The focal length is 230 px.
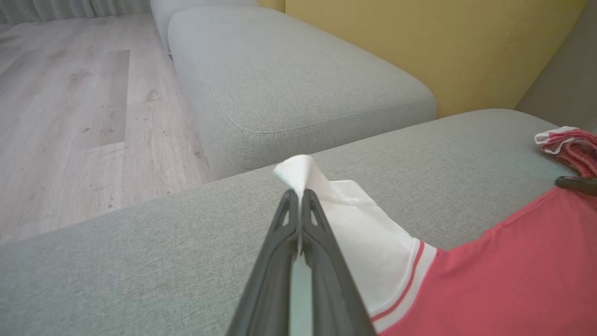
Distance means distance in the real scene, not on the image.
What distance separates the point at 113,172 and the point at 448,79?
3.461ft

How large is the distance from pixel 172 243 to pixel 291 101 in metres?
0.33

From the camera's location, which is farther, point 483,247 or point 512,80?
point 512,80

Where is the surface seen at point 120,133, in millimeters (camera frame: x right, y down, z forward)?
(-716, -181, 893)

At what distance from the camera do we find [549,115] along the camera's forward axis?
64.3cm

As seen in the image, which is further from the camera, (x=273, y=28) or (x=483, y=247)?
(x=273, y=28)

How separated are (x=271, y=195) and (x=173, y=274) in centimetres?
11.1

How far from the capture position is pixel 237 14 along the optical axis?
2.925ft

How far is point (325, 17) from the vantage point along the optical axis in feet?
3.10

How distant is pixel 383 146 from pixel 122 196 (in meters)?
0.75

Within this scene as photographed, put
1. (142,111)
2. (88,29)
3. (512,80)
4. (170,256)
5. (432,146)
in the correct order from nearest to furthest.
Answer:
1. (170,256)
2. (432,146)
3. (512,80)
4. (142,111)
5. (88,29)

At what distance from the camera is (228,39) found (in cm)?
65.9

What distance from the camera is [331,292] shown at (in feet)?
0.20

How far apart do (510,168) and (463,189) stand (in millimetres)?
106

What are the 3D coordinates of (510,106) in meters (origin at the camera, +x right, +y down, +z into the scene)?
(0.627, -0.211, 0.644)

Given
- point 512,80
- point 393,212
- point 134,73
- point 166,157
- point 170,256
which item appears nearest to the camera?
point 170,256

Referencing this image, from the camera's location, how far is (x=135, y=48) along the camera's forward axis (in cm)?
160.2

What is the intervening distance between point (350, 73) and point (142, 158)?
749mm

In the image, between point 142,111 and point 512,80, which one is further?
point 142,111

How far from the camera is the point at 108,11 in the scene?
2316 millimetres

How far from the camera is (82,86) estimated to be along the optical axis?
1.15m

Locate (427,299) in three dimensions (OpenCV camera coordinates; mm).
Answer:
(92, 86, 157)

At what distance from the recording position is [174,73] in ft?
4.33
